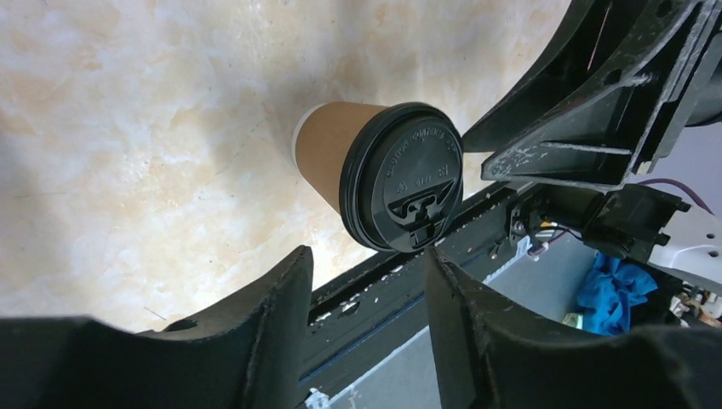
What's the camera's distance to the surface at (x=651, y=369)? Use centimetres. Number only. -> 3.3
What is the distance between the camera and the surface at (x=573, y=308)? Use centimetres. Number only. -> 82.2
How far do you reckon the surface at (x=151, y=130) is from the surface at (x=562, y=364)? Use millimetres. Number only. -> 227
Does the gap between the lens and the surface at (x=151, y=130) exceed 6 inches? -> Yes.
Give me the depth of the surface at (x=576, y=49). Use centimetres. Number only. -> 21.7
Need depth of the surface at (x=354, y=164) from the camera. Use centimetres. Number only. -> 18.7
